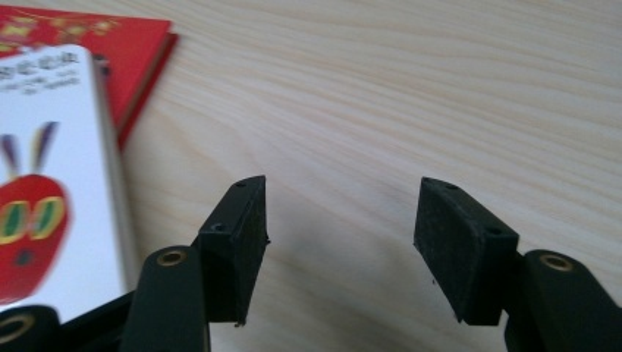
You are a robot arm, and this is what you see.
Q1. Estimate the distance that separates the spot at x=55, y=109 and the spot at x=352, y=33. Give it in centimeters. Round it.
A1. 14 cm.

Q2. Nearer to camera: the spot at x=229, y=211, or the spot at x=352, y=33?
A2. The spot at x=229, y=211.

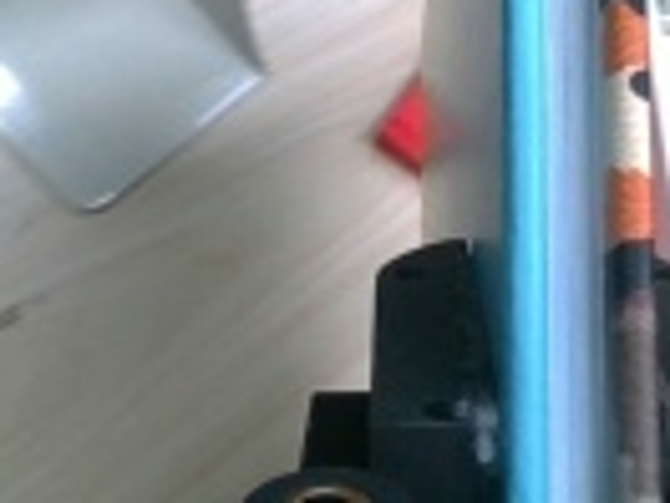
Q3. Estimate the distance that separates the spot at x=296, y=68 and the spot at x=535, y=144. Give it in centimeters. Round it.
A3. 33 cm.

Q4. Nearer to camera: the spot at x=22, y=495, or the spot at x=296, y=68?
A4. The spot at x=22, y=495.

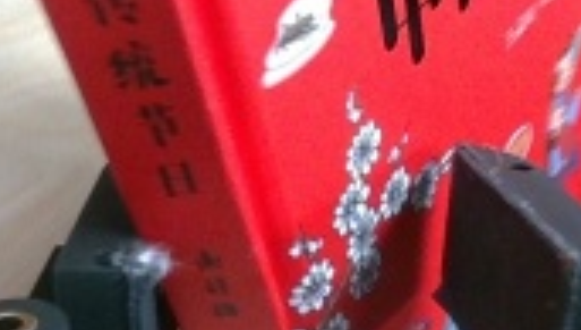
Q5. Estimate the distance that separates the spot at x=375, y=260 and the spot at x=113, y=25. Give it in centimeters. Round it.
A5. 5 cm.

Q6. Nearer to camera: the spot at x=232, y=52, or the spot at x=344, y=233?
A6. The spot at x=232, y=52.

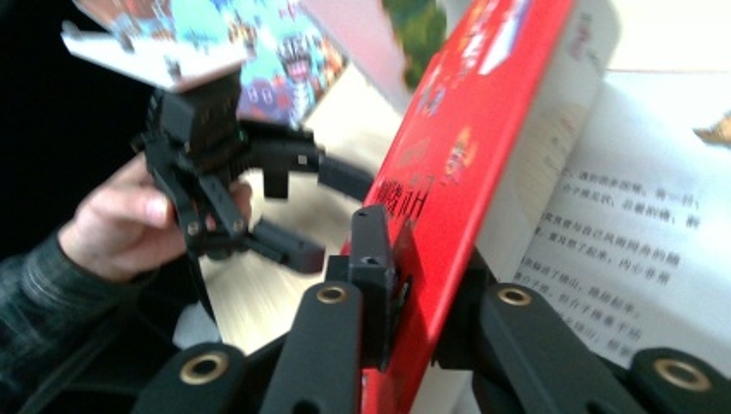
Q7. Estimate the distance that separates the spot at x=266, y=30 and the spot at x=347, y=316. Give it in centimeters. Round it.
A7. 39 cm.

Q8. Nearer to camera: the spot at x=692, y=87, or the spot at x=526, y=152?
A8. The spot at x=526, y=152.

